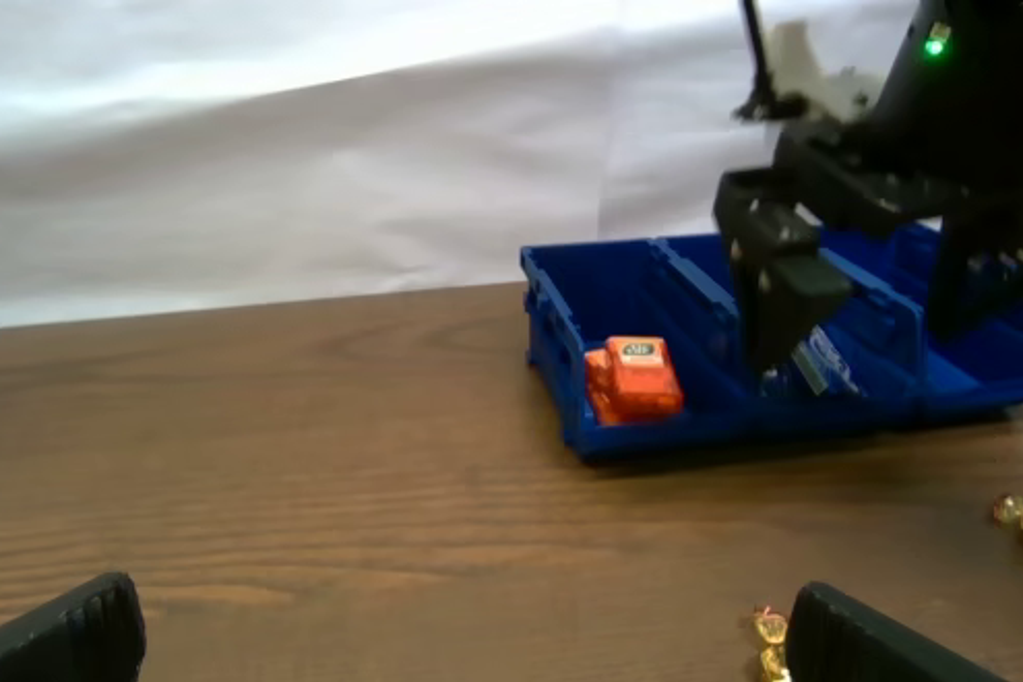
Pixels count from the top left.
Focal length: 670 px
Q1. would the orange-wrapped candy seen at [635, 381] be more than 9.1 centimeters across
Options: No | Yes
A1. No

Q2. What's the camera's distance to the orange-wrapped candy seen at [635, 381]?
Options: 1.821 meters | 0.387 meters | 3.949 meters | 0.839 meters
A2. 0.387 meters

